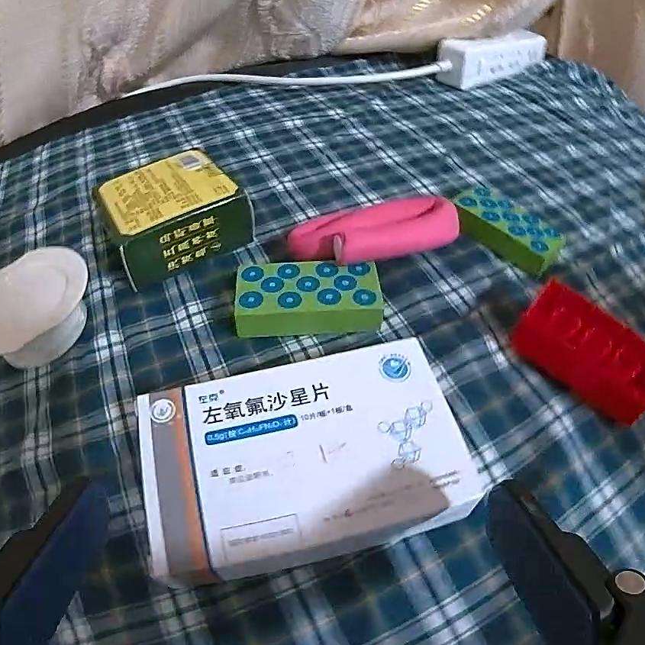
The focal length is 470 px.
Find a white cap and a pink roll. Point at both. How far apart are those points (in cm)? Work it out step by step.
White cap: pixel (27, 306), depth ≈ 18.9 cm
Pink roll: pixel (374, 233), depth ≈ 19.4 cm
Gap in the image plane ≈ 15.8 cm
Depth gap = 19.4 - 18.9 = 0.5 cm
Straight-line distance = √(gap in the image plane² + depth gap²) = √(15.8² + 0.5²) = 15.8 cm
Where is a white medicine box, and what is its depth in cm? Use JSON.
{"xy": [301, 462], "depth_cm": 13.8}
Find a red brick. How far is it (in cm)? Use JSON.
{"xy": [588, 359], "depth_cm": 15.7}
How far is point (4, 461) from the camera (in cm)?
16.1
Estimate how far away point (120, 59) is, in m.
0.342
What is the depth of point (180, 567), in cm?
11.9
